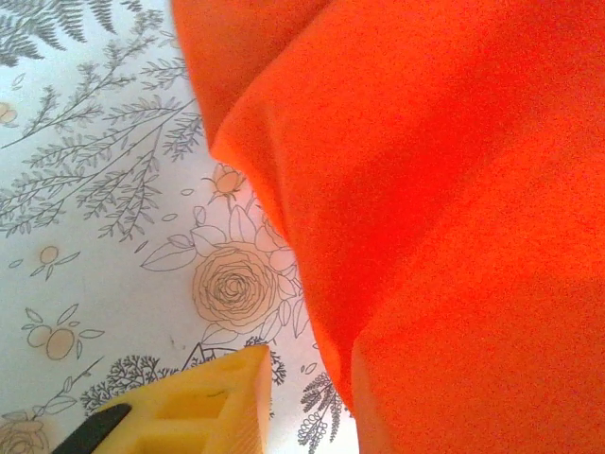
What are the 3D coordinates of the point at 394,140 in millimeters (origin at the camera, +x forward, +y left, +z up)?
(152, -37, 36)

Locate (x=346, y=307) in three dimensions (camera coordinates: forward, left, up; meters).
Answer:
(0.143, -0.016, -0.031)

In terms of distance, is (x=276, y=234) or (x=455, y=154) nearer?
(x=455, y=154)

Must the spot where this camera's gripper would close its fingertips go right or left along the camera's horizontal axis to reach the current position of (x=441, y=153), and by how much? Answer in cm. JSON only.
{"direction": "right", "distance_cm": 5.3}

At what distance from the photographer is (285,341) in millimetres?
161

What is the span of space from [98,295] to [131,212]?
1.65 inches

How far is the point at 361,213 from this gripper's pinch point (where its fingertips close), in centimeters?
7.2

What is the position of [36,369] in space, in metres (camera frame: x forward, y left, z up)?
(0.153, 0.113, -0.060)

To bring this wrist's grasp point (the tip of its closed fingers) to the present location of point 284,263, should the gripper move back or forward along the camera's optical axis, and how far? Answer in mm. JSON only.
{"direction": "forward", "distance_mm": 80}

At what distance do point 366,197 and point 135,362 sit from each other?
12.0cm

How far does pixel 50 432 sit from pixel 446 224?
17.6cm

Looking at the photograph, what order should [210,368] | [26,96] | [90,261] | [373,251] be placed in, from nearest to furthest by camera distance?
1. [210,368]
2. [373,251]
3. [90,261]
4. [26,96]

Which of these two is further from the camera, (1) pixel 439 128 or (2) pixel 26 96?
(2) pixel 26 96

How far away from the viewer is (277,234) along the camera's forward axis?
0.18 metres

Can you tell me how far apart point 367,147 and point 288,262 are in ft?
0.21

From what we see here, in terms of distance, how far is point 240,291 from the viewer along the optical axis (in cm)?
16.8

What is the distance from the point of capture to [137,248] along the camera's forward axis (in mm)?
174

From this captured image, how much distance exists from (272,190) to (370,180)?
0.142 ft

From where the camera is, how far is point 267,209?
0.17m

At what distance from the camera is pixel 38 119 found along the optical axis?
0.649 feet

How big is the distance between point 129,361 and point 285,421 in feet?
0.23

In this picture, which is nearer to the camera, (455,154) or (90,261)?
(455,154)

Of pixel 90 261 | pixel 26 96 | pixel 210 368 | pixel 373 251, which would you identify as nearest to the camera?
pixel 210 368

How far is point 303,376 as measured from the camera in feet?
0.51

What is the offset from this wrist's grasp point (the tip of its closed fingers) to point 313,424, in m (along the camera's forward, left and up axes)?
(0.055, -0.001, -0.046)

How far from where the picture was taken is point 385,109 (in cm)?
15.4

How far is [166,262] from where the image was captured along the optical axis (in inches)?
6.76
